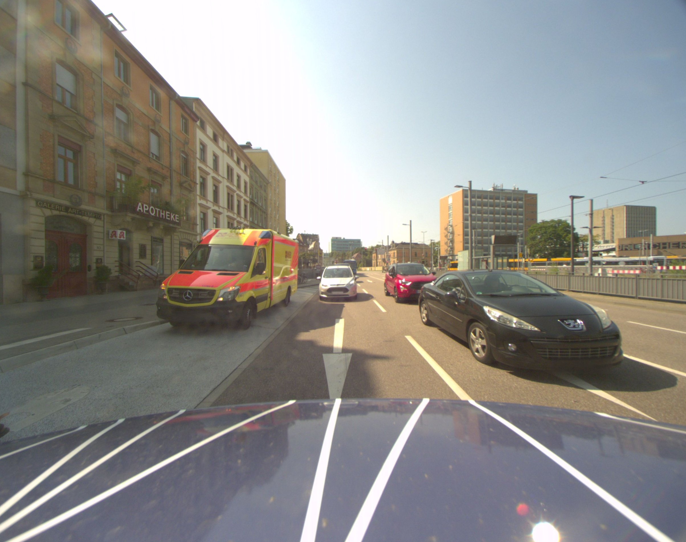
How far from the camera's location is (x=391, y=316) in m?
8.48

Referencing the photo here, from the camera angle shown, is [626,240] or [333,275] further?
[626,240]

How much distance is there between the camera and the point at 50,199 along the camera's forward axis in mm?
11519

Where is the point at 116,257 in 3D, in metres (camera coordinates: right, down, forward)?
(-13.33, -0.82, 15.06)

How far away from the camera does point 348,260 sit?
52.3m

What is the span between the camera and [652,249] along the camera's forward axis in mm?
57177

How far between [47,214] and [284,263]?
11.6m

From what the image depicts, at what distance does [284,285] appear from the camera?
9.31 metres

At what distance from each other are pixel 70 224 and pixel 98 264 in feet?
7.43

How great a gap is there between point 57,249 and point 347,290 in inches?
550

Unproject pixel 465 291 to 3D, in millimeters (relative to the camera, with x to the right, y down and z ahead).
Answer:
(2406, 402, 5123)

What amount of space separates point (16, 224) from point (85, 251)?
122 inches

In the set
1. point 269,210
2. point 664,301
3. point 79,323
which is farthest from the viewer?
point 269,210

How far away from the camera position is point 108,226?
574 inches

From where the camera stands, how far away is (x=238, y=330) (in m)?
5.99

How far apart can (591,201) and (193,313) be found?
3081 centimetres

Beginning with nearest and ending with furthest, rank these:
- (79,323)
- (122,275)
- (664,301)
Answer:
(79,323) → (664,301) → (122,275)

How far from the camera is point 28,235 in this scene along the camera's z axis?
1075 centimetres

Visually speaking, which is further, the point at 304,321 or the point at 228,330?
the point at 304,321

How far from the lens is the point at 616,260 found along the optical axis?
160 ft

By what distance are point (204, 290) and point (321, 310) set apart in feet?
16.5

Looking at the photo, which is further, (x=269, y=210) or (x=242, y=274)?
(x=269, y=210)

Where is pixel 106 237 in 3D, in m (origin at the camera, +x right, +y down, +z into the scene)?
(-13.31, -1.88, 14.42)
